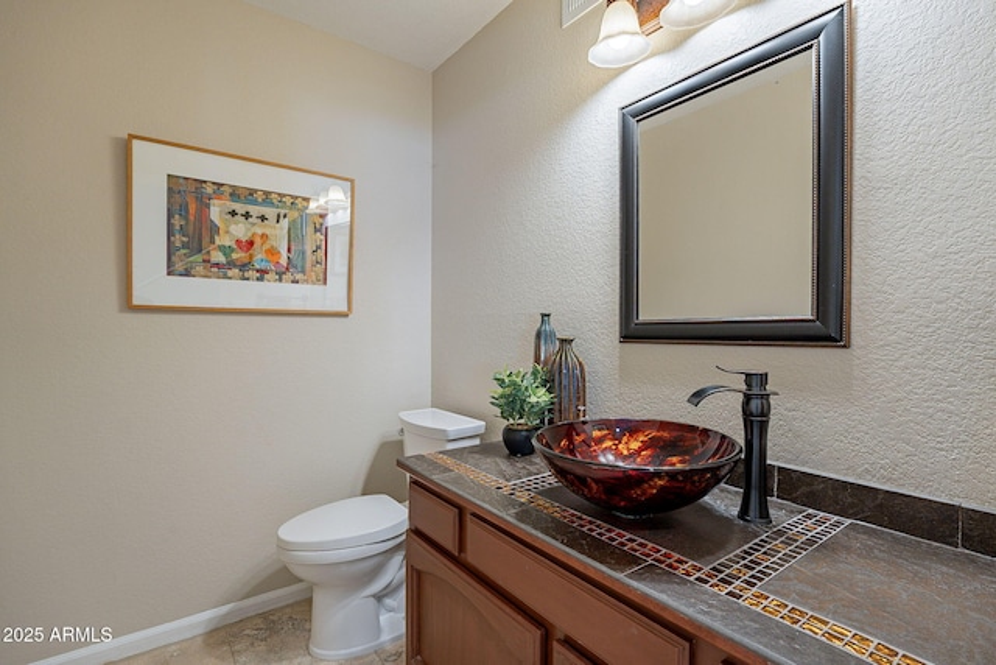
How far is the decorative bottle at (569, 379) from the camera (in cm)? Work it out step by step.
Opposite edges: (565, 336), (569, 421)
Actual size ~ 27.4 cm
Apparent size = sqrt((569 - 565)**2 + (421 - 336)**2) = 85 px
Focal length ~ 470 px
Distance = focal length * actual size / apparent size = 470 * 27.4 / 85 = 151.5 cm
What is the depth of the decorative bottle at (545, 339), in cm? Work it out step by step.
Opposite edges: (547, 312), (544, 366)
Actual size ~ 18.9 cm
Apparent size = sqrt((547 - 544)**2 + (366 - 312)**2) = 54 px
Distance = focal length * actual size / apparent size = 470 * 18.9 / 54 = 164.5 cm
